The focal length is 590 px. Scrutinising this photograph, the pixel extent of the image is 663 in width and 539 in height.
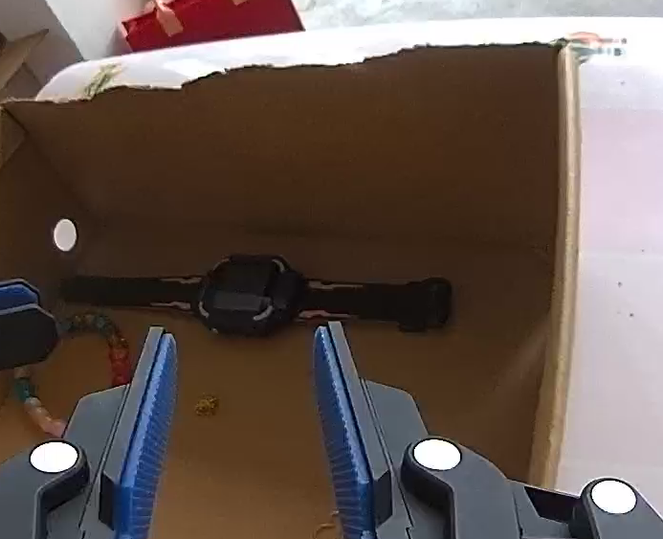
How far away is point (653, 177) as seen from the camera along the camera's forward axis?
25.2cm

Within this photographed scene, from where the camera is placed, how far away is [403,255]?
27.1 cm

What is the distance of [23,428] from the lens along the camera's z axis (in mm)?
272

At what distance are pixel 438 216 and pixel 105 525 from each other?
207 millimetres

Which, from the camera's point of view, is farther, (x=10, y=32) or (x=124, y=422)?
(x=10, y=32)

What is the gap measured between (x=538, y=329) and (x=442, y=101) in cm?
9.9

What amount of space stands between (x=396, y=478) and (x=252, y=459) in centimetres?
17.6

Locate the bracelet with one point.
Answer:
[77, 354]

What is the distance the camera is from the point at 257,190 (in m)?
0.276

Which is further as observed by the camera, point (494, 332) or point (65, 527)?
point (494, 332)

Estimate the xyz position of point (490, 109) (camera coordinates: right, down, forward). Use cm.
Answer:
(5.7, -5.5, 19.9)

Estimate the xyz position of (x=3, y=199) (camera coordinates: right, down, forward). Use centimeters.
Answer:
(-17.1, -3.4, 27.5)

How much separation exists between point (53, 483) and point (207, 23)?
1.098 metres

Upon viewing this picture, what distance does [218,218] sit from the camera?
0.996ft

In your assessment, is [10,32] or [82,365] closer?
[82,365]

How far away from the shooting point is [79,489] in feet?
0.244

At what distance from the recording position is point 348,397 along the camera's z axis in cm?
9.3

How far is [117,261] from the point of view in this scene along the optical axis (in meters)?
0.321
